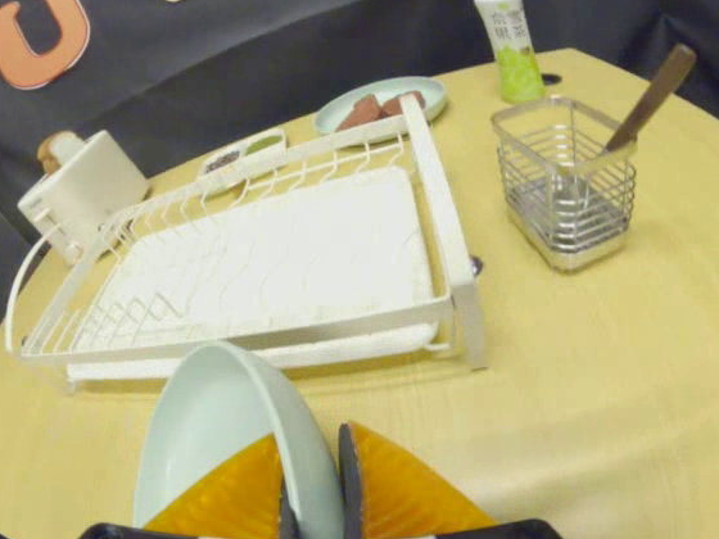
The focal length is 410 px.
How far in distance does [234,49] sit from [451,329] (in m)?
0.75

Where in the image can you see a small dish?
(245, 149)

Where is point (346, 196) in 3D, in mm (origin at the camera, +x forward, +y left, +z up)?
(441, 14, 90)

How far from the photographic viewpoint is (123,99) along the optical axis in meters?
0.72

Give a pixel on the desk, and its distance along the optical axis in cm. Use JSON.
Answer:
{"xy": [643, 357], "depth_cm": 20.5}

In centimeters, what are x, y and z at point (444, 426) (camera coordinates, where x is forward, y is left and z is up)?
(23.0, -5.3, -10.9)

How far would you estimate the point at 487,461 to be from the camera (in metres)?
0.20

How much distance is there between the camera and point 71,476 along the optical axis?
0.27 metres

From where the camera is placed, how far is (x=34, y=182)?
30.61 inches

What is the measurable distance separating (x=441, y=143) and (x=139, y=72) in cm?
66.0

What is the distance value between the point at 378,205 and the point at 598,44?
77.3 cm

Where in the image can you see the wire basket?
[564,185]

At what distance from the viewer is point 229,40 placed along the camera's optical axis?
67.4 cm

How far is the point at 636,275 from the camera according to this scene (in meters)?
0.25

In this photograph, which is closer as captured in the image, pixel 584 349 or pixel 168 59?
pixel 584 349

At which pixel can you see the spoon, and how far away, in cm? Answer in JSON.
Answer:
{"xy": [650, 100], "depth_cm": 18.2}

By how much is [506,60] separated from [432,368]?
1.439 feet

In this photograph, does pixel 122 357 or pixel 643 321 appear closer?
pixel 643 321

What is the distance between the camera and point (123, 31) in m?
0.61

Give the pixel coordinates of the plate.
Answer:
[226,427]

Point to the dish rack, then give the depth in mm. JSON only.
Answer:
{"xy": [258, 272], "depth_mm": 394}

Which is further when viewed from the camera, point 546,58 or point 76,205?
point 546,58

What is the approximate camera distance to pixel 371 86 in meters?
0.65
